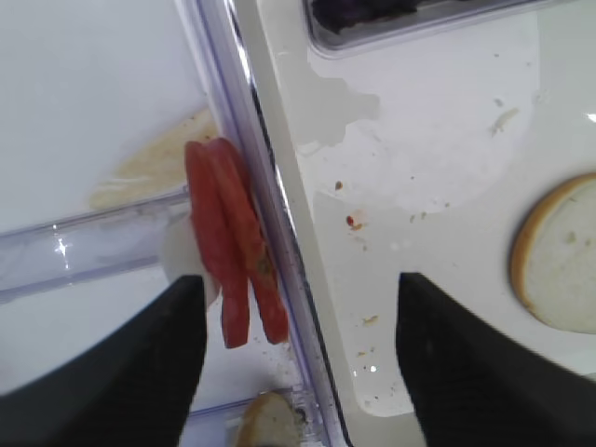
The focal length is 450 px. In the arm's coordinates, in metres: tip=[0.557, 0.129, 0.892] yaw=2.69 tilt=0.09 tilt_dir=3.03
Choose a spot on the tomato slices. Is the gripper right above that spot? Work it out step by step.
Tomato slices: pixel (233, 251)
Where the gripper would land: (280, 185)
Error right in the image ≈ -0.021 m
Error up in the image ≈ -0.015 m
Image right, in the arm's axes = (cos(yaw), sin(yaw)) = (cos(2.69), sin(2.69)) = (-0.900, 0.436)
Image up, in the arm's axes = (-sin(yaw), cos(yaw)) = (-0.436, -0.900)
Move = error right × image right + error up × image up = -0.021 × (-0.900, 0.436) + (-0.015) × (-0.436, -0.900) = (0.025, 0.004) m
New position = tip + move = (0.557, 0.129) + (0.025, 0.004) = (0.582, 0.133) m
Distance to move = √(0.025² + 0.004²) = 0.025 m
Lined up (within 0.02 m)? 0.025 ≥ 0.02, so no
